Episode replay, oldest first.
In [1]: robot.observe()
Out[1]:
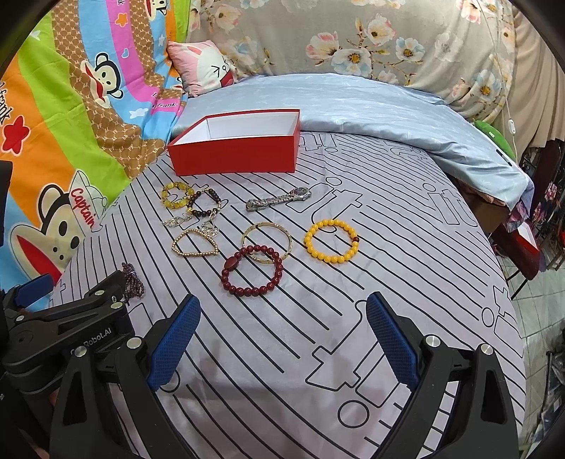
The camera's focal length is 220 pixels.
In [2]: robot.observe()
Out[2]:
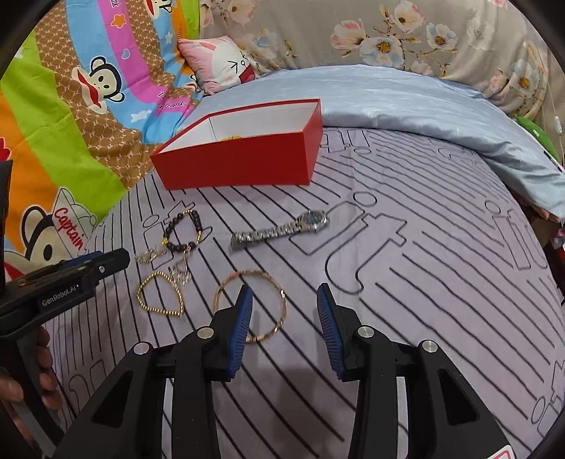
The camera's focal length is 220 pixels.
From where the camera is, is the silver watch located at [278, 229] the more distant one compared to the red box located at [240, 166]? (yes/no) no
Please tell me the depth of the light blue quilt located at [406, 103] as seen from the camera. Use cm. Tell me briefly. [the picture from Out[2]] About 38.9 centimetres.
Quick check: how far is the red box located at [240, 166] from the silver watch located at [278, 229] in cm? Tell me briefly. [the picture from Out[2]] My estimate is 10.1 centimetres.
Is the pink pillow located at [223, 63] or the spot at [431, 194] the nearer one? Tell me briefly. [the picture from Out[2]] The spot at [431, 194] is closer to the camera.
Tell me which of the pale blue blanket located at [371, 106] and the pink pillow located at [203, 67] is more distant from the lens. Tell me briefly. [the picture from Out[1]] The pink pillow, by depth.
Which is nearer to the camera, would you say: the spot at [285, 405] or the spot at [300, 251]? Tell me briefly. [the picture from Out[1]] The spot at [285, 405] is closer to the camera.
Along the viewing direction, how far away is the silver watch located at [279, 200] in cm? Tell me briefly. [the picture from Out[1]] I'd estimate 29.9 centimetres.
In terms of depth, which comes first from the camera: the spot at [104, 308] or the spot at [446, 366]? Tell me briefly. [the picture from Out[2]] The spot at [446, 366], I think.
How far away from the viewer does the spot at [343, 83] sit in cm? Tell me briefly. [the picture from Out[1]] Estimated at 86.1 centimetres.
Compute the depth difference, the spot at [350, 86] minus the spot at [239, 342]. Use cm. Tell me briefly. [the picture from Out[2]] By about 46.4 centimetres.
